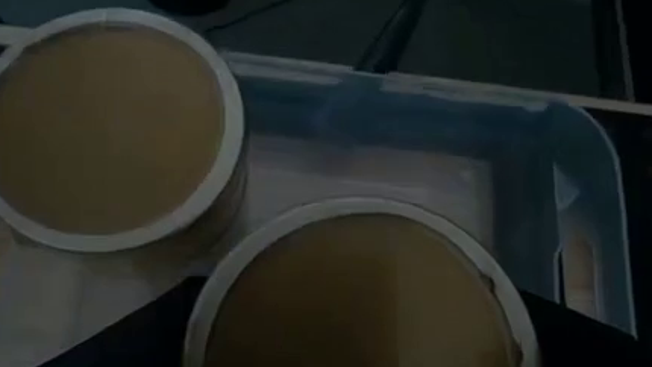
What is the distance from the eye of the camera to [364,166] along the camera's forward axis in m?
0.236

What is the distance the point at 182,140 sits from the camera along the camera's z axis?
0.110m

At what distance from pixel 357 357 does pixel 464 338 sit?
0.059 ft

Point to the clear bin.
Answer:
[576,196]

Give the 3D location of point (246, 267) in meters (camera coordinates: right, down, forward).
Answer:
(-0.013, 0.014, 0.083)

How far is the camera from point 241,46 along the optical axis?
121.0cm

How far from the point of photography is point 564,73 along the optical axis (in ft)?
4.396

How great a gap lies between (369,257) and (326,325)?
14 mm

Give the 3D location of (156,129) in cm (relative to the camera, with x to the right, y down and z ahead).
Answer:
(-3.8, -1.2, 11.0)

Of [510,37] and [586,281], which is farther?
[510,37]

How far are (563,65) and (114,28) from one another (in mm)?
1430

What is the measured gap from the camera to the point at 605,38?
4.584 feet

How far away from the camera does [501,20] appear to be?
1360mm

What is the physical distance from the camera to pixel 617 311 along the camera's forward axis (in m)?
0.187

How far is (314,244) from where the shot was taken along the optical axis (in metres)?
0.084

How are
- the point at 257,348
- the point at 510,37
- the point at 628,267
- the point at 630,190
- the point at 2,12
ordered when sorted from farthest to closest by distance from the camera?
1. the point at 510,37
2. the point at 2,12
3. the point at 630,190
4. the point at 628,267
5. the point at 257,348

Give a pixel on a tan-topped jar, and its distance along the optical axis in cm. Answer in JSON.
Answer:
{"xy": [357, 346], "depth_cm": 8.0}

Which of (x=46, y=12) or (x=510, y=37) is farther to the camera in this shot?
(x=510, y=37)

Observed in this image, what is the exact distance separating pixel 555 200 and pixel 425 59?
3.688 ft
